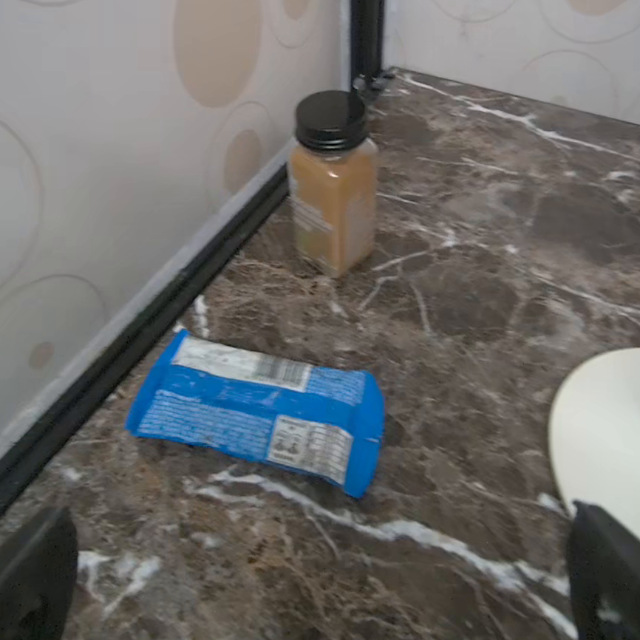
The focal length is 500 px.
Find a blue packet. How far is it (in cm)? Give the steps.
Pixel: (261, 416)
Endpoints: (147, 375), (382, 440)
Size in pixels = sqrt((382 - 147)^2 + (440 - 375)^2) = 244 px
True size ≈ 13.4 cm
Depth = focal length * true size / size in pixels = 500 * 13.4 / 244 = 27.5 cm
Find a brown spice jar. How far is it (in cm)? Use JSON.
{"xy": [335, 186], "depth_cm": 28.4}
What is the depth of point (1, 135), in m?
0.26
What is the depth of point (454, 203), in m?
0.39
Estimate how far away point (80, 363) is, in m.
0.35
